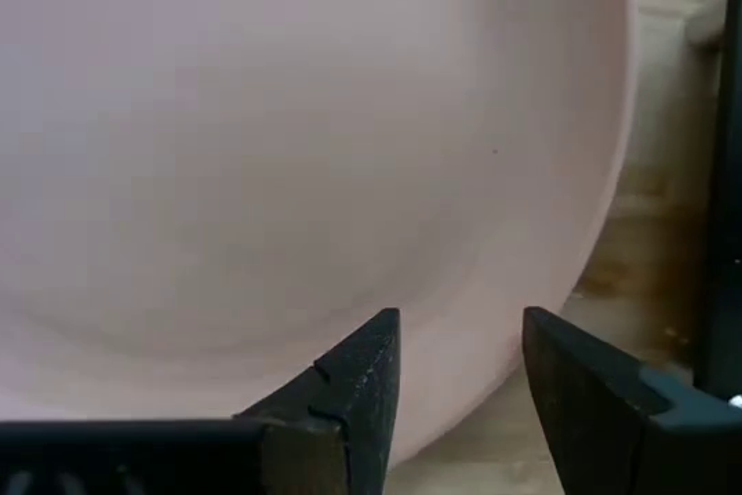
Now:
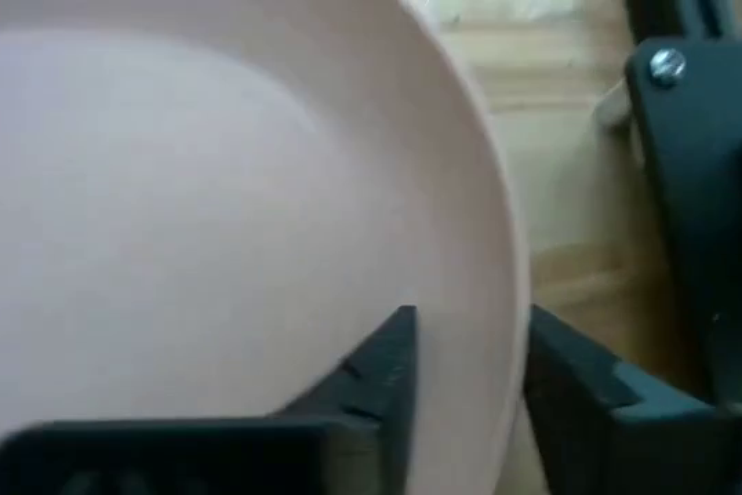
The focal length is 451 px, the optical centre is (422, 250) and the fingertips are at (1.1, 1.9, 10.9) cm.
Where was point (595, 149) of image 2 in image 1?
[674, 68]
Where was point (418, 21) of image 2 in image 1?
out of view
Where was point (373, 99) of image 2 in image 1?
out of view
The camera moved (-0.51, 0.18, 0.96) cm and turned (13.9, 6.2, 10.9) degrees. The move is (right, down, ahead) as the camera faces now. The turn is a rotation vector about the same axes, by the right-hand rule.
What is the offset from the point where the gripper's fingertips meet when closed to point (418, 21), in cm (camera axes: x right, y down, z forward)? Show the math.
In image 1: out of view, so can't triangulate
Estimated depth ≈ 10.2 cm
Right of the camera = (x - centre x) * depth / focal length = (418 - 422) * 10.2 / 451 = -0.1 cm
Down from the camera = (y - centre y) * depth / focal length = (21 - 250) * 10.2 / 451 = -5.2 cm
Offset = (right, down, depth) - fingertips = (-0.1, -5.2, 10.2) - (1.1, 1.9, 10.9) = (-1.2, -7.1, -0.7) cm
Between the fingers? no
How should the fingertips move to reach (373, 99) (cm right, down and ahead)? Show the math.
In image 1: out of view, so can't triangulate
Estimated depth ≈ 11.7 cm
Right of the camera = (x - centre x) * depth / focal length = (373 - 422) * 11.7 / 451 = -1.3 cm
Down from the camera = (y - centre y) * depth / focal length = (99 - 250) * 11.7 / 451 = -3.9 cm
Offset = (right, down, depth) - fingertips = (-1.3, -3.9, 11.7) - (1.1, 1.9, 10.9) = (-2.4, -5.8, 0.8) cm
Between the fingers? no
